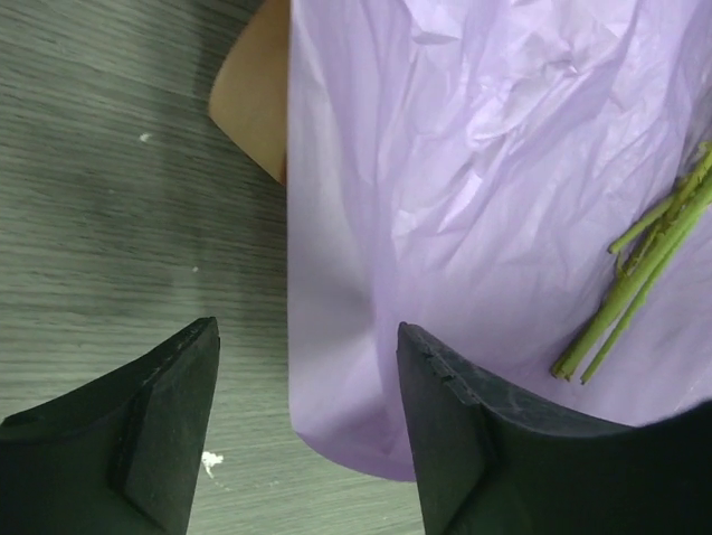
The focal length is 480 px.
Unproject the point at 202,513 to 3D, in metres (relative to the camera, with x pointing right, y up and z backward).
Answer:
(-0.065, -0.104, -0.198)

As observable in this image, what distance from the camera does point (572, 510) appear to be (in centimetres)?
5.7

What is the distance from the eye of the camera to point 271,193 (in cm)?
16.5

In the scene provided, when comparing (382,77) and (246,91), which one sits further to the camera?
(382,77)

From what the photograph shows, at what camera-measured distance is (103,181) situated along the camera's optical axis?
0.436 feet

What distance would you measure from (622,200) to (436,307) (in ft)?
0.465

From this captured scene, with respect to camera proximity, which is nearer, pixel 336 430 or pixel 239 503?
pixel 336 430

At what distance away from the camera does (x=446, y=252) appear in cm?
22.5

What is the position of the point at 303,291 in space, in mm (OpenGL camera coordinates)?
(-15, -7, -135)

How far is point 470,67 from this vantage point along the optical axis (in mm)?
187

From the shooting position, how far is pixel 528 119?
0.737 feet

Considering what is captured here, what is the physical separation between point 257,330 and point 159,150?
0.075m

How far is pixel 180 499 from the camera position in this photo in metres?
0.105

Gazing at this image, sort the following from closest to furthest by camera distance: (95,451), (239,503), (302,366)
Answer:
(95,451) < (302,366) < (239,503)

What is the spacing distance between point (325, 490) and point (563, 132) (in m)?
0.210

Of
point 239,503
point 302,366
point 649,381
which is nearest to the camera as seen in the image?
point 302,366

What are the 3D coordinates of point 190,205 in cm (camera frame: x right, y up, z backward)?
(-5.3, 2.0, -15.0)

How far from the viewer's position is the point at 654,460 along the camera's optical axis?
4.4 centimetres

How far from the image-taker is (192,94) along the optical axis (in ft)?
0.456

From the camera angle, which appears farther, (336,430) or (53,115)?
(336,430)

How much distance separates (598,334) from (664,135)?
0.403 ft

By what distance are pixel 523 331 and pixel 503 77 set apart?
0.472 ft

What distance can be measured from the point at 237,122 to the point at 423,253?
10.9 cm
